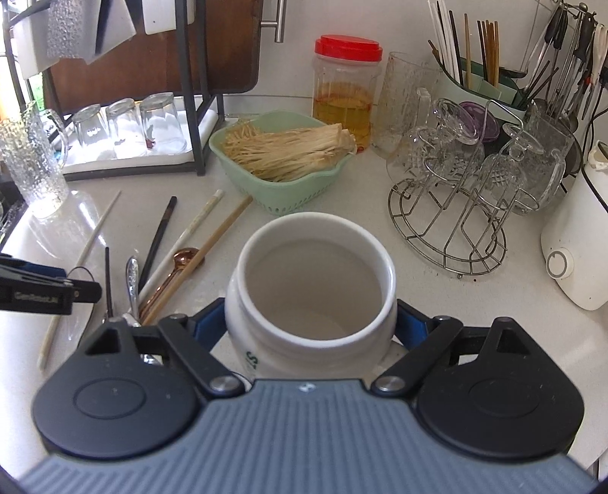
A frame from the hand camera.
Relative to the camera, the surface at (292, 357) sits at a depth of 8.7 centimeters.
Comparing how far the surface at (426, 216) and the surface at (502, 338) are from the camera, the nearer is the surface at (502, 338).
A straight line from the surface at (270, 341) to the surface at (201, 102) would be 37.5 centimeters long.
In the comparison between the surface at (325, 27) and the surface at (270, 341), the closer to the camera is the surface at (270, 341).
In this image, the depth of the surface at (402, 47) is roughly 36.2 centimeters.
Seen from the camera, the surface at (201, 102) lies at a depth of 35.0 centimeters.
